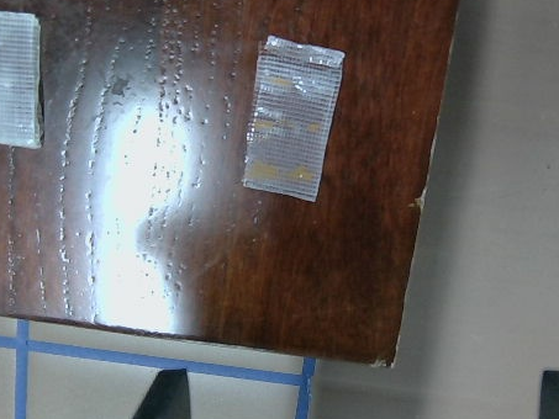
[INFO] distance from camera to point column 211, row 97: 0.228 m
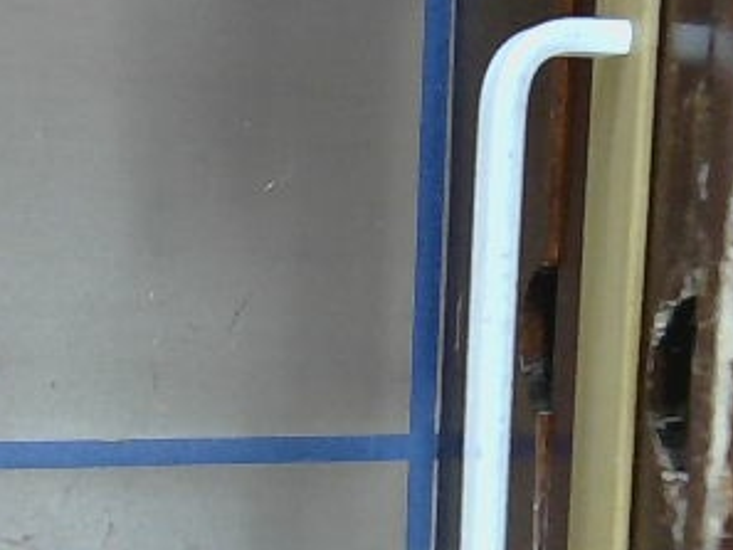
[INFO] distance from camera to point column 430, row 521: 0.445 m
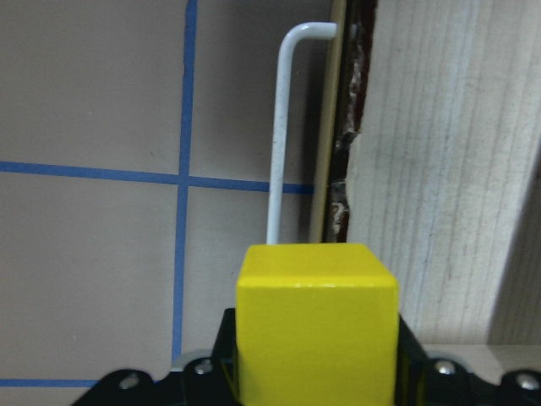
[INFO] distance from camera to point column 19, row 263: 0.405 m
